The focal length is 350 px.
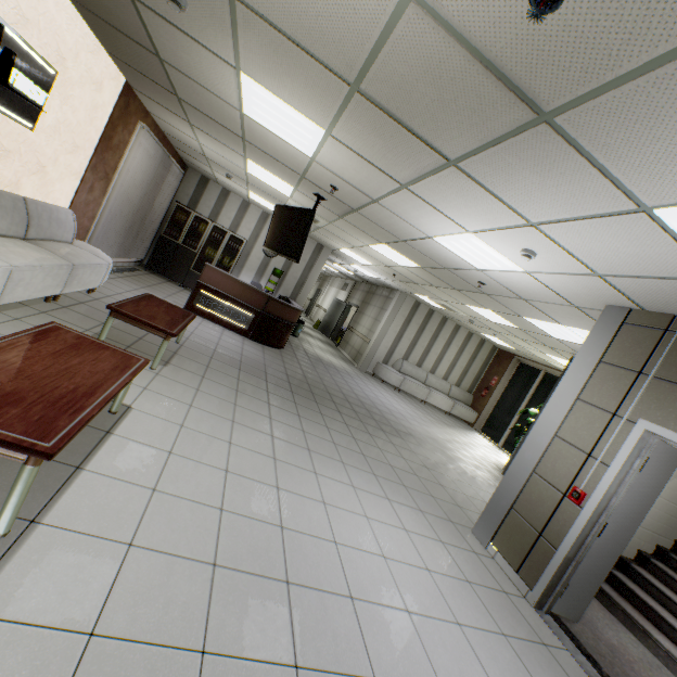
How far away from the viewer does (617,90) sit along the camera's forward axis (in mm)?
1653

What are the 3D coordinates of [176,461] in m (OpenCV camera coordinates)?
(-1.34, 1.01, 2.87)

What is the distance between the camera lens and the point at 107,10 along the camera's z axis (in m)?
3.49

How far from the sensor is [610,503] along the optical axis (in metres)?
3.43

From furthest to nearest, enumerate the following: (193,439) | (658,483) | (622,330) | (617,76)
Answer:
(622,330)
(658,483)
(193,439)
(617,76)

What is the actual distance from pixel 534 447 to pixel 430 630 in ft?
8.31

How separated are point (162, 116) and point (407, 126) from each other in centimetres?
570

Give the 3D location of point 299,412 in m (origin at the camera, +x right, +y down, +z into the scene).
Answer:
(-0.60, 1.16, 5.43)

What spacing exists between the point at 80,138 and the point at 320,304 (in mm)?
18504

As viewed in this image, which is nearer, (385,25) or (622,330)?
(385,25)

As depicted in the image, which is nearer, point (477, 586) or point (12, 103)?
point (477, 586)

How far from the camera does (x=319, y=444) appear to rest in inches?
184

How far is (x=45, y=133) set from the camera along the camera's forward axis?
4338mm

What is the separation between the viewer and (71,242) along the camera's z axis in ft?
18.1

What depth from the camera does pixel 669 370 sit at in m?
3.37

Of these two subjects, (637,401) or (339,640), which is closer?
(339,640)

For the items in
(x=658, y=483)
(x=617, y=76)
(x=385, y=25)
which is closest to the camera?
(x=617, y=76)

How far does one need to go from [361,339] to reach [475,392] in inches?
204

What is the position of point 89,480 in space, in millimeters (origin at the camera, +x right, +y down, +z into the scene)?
(-1622, 921, 2265)

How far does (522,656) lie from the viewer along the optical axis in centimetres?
276

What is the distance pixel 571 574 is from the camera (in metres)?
3.49

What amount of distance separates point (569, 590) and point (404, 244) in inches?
206

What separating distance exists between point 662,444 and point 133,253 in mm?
10828
